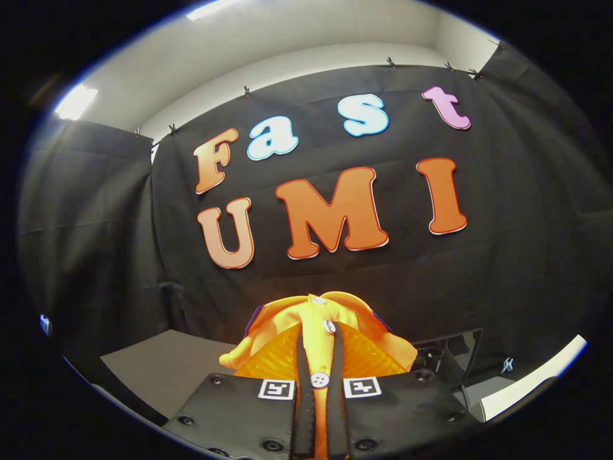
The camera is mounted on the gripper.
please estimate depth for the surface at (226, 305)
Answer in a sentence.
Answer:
It's 85.1 centimeters away.
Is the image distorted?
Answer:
Yes, by a fisheye-style lens.
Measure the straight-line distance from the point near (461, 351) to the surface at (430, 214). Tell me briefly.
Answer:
roughly 77.1 centimeters
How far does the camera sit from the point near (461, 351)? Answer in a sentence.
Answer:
I'd say 56.6 centimeters.
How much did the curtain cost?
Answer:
The photo can't show what the curtain cost, so I can't tell.
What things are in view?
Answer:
Colourful cut-out letters on a black curtain, a yellow-orange object held by a gripper, two black-and-white markers, clips and ceiling lights are in view.
